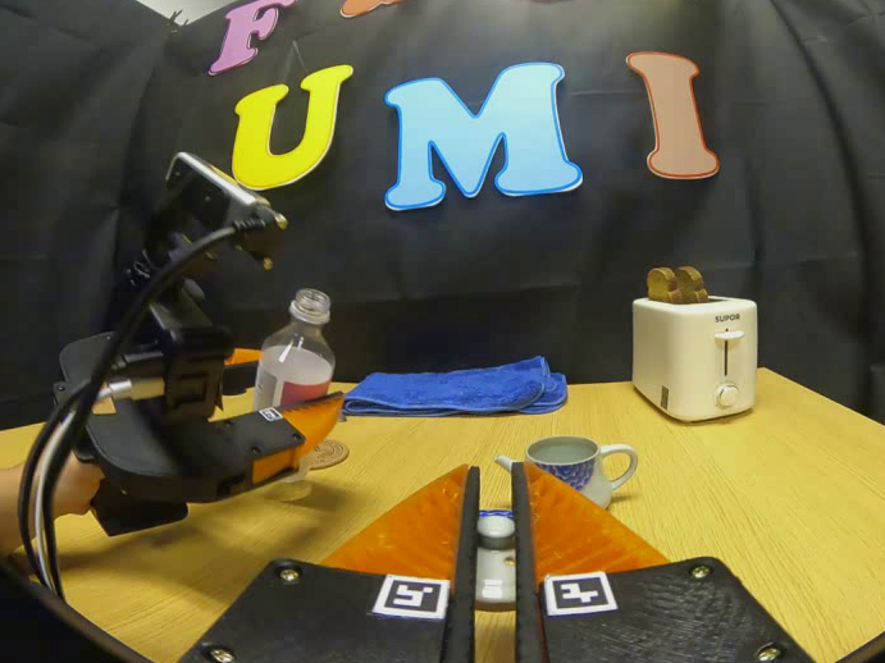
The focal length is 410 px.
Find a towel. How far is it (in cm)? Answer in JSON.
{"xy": [515, 388], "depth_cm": 57.1}
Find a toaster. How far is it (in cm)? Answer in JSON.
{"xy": [690, 337], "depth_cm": 42.9}
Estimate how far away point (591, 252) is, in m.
0.666
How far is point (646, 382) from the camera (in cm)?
54.1
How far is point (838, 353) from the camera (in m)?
0.549
